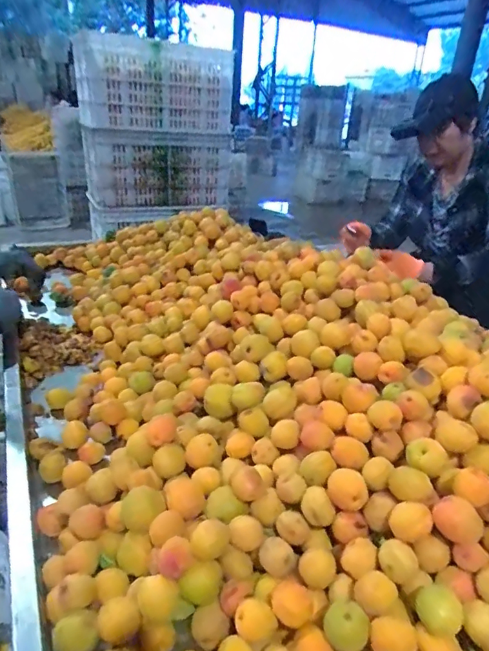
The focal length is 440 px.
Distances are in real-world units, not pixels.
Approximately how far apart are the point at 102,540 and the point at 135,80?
1.325 meters

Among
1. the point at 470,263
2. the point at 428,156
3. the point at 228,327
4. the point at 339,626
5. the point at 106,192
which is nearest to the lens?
the point at 339,626

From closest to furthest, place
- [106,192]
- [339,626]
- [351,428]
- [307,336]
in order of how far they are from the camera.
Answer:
[339,626]
[351,428]
[307,336]
[106,192]

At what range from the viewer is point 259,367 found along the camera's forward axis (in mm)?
660

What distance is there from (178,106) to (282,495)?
1.370 metres

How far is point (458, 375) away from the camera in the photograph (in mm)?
524

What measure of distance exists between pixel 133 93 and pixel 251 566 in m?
1.396

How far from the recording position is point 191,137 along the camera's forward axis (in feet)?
5.134

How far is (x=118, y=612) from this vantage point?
1.415 feet

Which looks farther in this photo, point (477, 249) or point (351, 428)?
point (477, 249)

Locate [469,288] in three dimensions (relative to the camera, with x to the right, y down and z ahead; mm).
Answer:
(620, -102, 1207)

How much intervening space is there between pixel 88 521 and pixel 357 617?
0.315 m

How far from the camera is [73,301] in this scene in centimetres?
114.3

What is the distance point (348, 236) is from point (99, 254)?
0.736 m

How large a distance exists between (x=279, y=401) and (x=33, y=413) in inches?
18.19

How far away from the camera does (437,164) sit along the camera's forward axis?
4.442 ft

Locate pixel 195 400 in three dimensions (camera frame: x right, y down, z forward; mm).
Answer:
(-74, 114, 667)

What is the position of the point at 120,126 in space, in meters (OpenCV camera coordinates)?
(-0.410, -0.658, 1.447)

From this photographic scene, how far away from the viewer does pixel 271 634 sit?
422mm

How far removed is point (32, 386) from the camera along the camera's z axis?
2.712ft

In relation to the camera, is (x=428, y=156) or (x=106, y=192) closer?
(x=428, y=156)

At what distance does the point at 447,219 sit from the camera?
1.328 metres

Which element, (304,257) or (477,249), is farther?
(477,249)
